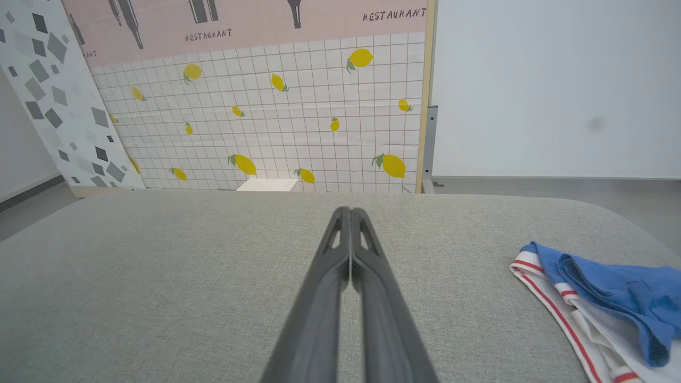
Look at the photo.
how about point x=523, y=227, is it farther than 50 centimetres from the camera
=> No.
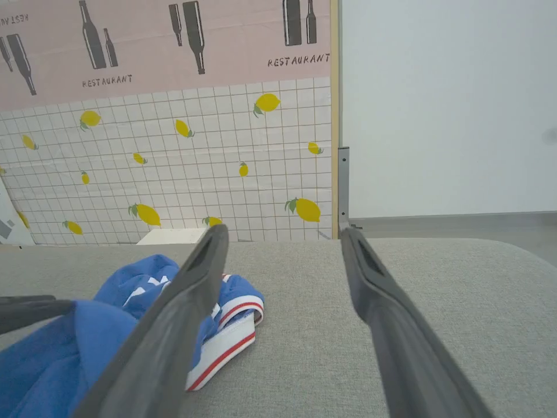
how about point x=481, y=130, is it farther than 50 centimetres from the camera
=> Yes.
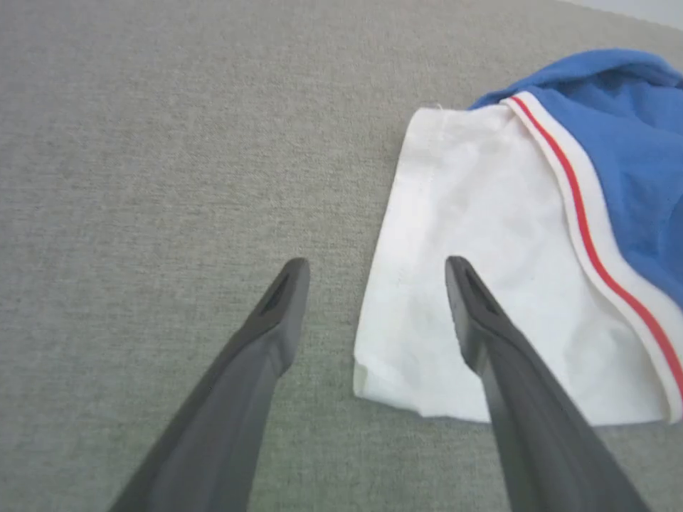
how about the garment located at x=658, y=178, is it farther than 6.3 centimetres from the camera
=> Yes.
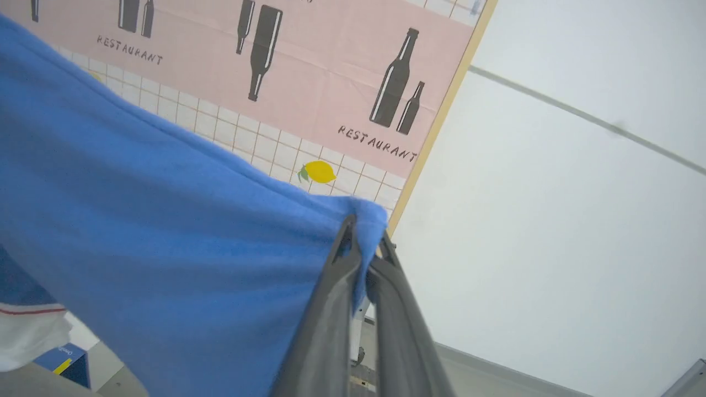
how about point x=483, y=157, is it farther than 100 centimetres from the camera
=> No.
